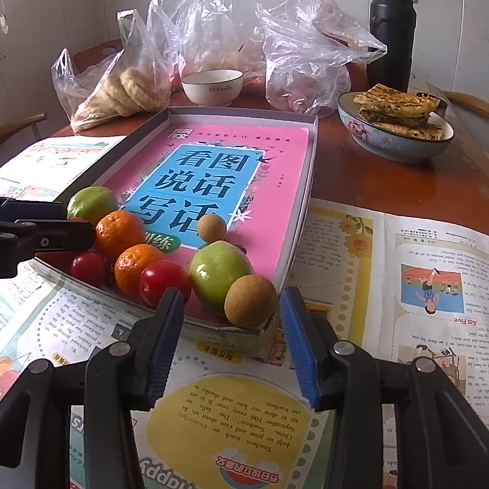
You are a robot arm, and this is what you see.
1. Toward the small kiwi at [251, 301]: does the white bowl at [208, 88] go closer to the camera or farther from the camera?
closer
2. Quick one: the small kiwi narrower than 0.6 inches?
no
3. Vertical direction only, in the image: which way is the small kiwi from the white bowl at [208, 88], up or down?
down
